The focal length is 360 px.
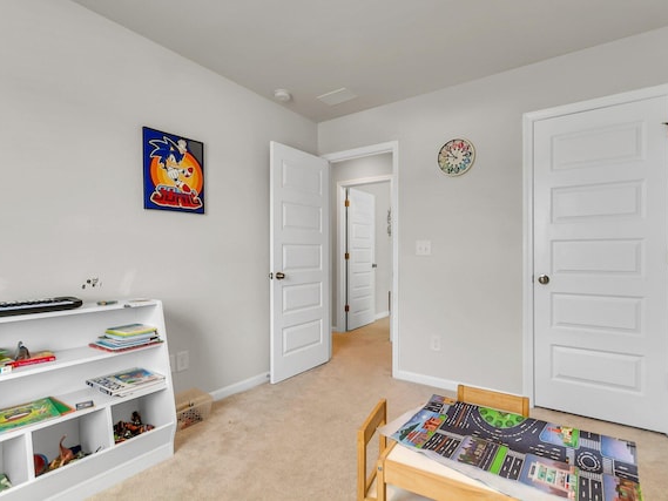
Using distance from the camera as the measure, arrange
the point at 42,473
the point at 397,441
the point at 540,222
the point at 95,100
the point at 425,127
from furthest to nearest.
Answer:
1. the point at 425,127
2. the point at 540,222
3. the point at 95,100
4. the point at 42,473
5. the point at 397,441

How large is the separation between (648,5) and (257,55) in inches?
92.7

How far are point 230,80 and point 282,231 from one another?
50.7 inches

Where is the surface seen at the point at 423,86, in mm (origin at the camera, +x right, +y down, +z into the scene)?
(742, -1360, 2938)

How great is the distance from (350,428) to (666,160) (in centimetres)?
259

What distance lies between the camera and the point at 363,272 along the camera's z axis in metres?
5.42

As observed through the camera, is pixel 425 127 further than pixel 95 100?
Yes

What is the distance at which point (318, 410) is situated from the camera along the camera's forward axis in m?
2.58

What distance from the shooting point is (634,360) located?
2266 millimetres

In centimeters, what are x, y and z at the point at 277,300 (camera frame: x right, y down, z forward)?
(-49, 44, 311)

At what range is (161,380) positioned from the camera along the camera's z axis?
2003mm

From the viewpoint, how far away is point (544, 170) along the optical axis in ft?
8.38

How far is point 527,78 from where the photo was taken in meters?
2.62

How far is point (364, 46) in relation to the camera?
238 cm

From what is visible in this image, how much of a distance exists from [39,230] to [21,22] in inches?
41.3

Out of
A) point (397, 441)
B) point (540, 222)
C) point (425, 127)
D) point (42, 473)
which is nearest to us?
point (397, 441)

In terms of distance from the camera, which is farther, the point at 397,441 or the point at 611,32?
the point at 611,32

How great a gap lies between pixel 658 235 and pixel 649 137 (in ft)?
2.02

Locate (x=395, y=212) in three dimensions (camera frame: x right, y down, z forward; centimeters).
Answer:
(57, -35, 327)

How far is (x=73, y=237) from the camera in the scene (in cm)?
200

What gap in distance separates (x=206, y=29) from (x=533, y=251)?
2683mm

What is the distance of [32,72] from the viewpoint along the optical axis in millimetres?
1864
